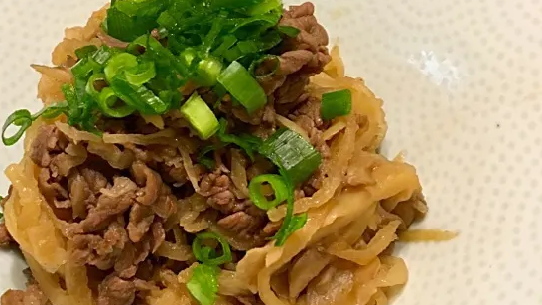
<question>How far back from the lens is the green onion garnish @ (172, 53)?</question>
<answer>Its depth is about 13.5 inches.</answer>
